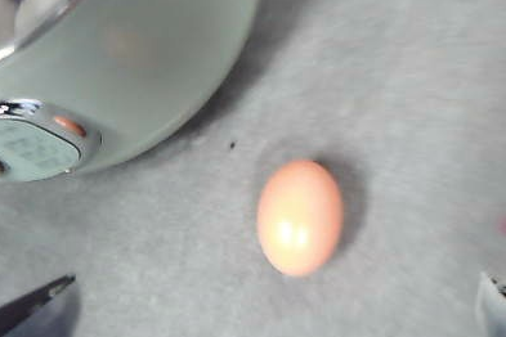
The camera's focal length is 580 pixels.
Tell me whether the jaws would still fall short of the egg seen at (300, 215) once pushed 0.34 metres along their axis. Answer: Nope.
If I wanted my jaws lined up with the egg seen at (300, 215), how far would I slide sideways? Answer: Right 0.005 metres.
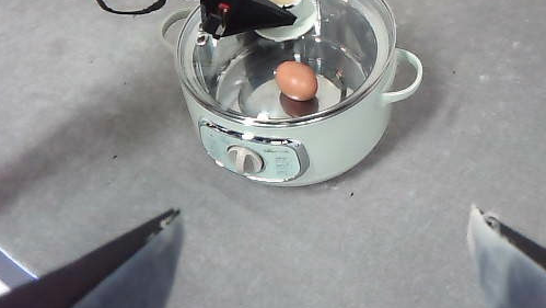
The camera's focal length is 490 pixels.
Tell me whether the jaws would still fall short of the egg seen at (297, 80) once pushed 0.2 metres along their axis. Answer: Yep.
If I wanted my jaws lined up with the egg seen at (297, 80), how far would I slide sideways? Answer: Left 0.043 metres.
